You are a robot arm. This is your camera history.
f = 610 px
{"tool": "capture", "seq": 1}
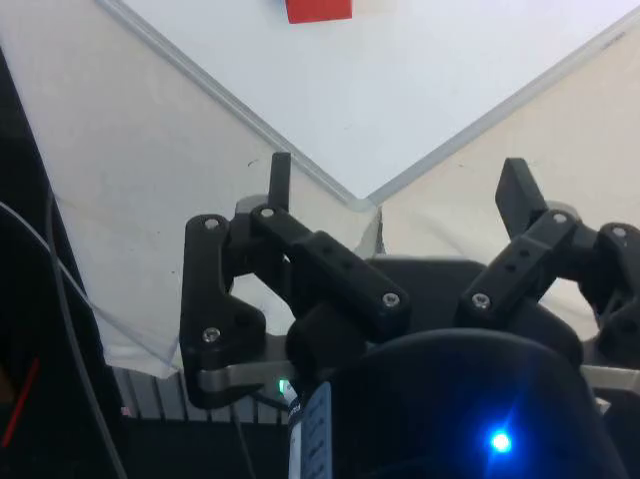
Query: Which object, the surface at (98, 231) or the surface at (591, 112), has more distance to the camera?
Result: surface at (98, 231)
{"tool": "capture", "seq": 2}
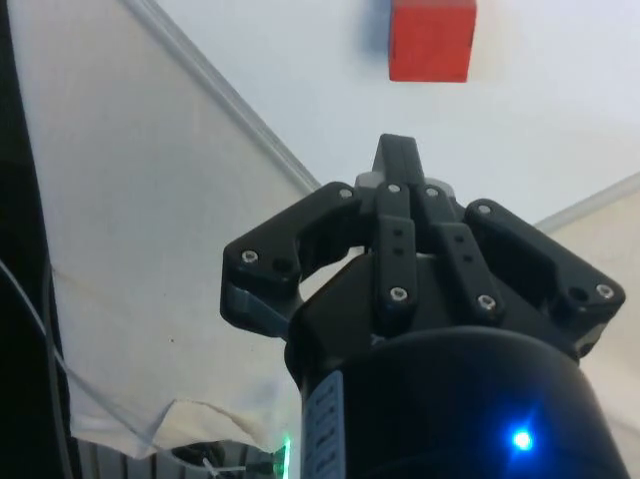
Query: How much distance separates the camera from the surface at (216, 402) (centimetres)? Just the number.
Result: 73.6
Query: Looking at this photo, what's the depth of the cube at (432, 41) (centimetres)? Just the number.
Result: 37.1
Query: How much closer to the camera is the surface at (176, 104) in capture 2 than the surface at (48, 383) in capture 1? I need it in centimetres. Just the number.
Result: 56.9
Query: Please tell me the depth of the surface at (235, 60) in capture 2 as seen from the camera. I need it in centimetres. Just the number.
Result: 45.0
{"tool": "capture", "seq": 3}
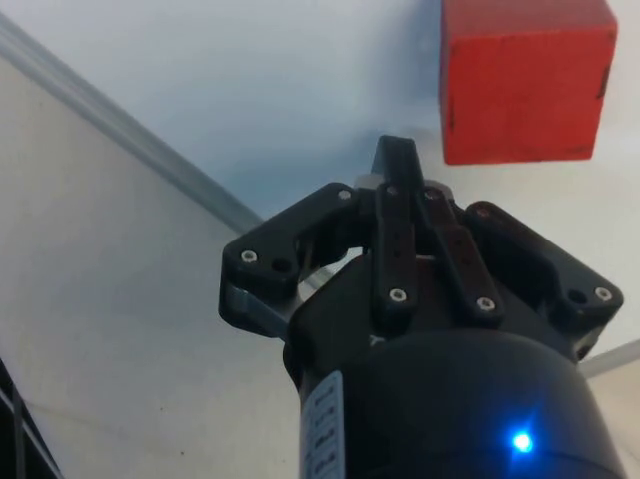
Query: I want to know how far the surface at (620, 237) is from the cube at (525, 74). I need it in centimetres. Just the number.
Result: 16.4
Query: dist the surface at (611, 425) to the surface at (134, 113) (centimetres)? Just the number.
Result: 38.4
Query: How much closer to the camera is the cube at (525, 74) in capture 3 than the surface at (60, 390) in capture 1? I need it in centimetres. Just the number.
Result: 86.7
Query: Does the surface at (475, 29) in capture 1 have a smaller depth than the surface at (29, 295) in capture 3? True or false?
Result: false
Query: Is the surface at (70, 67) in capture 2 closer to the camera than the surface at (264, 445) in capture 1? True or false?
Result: true
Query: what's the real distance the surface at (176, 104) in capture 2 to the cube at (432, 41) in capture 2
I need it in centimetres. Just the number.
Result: 21.1
